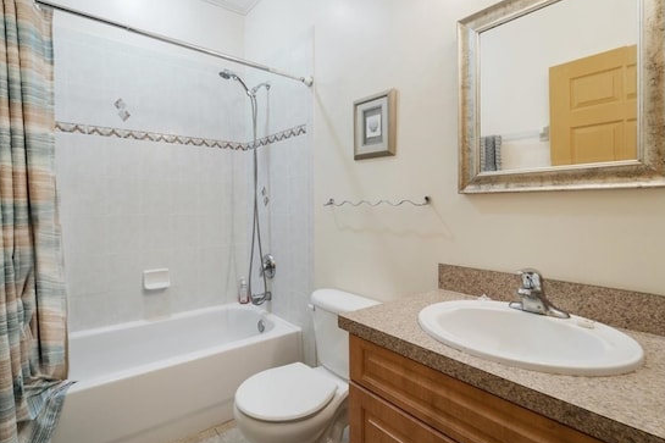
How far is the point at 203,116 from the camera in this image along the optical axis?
245cm

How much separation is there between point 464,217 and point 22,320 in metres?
1.75

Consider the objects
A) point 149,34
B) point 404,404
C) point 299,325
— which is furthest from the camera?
point 299,325

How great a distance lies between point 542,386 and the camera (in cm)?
64

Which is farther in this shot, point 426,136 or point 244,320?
point 244,320

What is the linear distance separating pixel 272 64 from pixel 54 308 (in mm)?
1876

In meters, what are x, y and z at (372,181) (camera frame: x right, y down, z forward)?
(0.19, -0.19, 1.62)

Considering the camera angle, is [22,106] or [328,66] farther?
[328,66]

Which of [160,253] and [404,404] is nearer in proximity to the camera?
[404,404]

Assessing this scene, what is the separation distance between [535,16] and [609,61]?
0.91 feet

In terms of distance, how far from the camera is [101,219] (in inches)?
82.0

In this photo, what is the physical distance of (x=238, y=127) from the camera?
2.62 m

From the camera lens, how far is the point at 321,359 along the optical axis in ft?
5.50

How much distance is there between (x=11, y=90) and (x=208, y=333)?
1.80m

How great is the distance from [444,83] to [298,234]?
3.97 ft

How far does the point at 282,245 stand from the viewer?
7.43ft

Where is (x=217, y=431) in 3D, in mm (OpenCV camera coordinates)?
(-603, 1094, 1796)

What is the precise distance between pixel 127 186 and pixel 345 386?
181cm

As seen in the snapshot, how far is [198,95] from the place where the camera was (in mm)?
2429

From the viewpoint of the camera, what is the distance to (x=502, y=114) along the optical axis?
45.4 inches

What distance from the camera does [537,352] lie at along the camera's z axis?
0.96 meters

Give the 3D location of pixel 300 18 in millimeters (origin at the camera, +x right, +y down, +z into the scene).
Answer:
(-197, -1242, 2033)

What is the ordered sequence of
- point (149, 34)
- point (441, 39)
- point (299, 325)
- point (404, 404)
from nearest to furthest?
1. point (404, 404)
2. point (441, 39)
3. point (149, 34)
4. point (299, 325)
